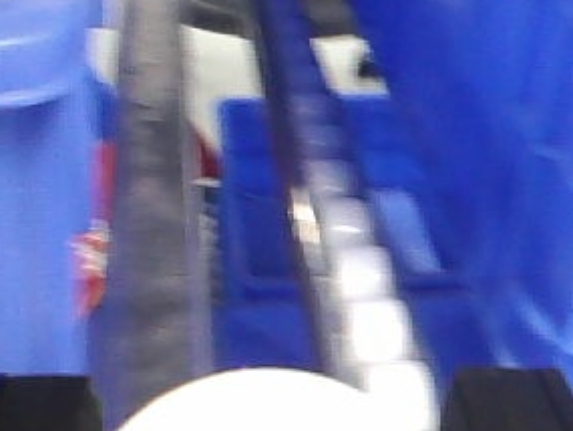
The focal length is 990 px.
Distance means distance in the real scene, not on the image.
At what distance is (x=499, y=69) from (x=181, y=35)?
0.234 meters

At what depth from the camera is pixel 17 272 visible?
0.711 ft

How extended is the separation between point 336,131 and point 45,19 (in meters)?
0.334

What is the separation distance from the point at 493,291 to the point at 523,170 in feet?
0.204

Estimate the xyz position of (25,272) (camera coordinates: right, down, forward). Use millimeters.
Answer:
(-58, 13, 217)

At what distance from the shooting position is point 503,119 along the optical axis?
37.8cm

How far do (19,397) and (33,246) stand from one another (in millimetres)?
111

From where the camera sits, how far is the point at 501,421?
0.331ft

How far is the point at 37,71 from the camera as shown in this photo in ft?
0.605

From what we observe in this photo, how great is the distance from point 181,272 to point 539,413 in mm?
289

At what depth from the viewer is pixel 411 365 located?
361mm

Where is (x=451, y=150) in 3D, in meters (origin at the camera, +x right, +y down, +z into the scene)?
(0.075, -0.030, 0.448)

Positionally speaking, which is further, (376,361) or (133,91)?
(133,91)

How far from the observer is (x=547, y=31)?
0.332 metres

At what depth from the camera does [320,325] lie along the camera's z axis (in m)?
0.397

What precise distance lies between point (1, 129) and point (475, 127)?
25.9cm

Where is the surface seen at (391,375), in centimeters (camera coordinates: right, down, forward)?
(3.7, 5.7, 35.5)

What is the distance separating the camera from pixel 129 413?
13.08 inches

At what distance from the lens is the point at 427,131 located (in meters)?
0.488
